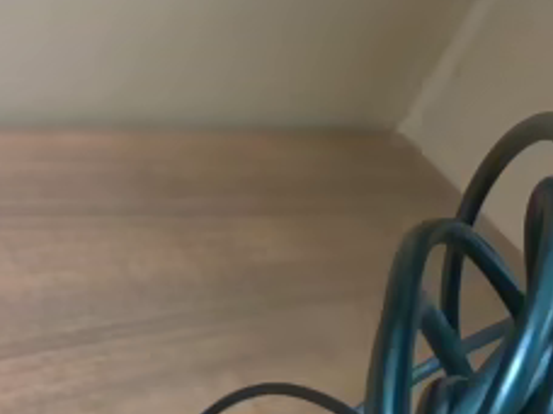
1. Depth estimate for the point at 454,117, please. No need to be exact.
around 99 cm
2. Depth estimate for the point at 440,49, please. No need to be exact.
around 97 cm
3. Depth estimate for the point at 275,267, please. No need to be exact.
around 70 cm
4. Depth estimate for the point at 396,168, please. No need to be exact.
around 96 cm
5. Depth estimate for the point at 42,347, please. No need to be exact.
around 53 cm
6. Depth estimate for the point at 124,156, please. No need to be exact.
around 75 cm
